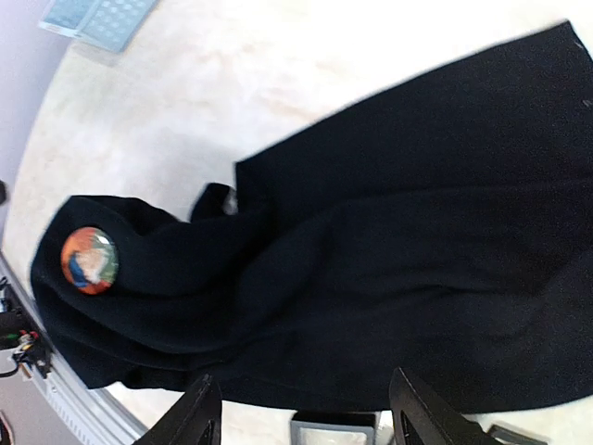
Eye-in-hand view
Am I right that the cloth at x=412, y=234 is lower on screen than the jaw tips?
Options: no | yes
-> no
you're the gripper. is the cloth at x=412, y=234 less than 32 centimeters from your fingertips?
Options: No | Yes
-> Yes
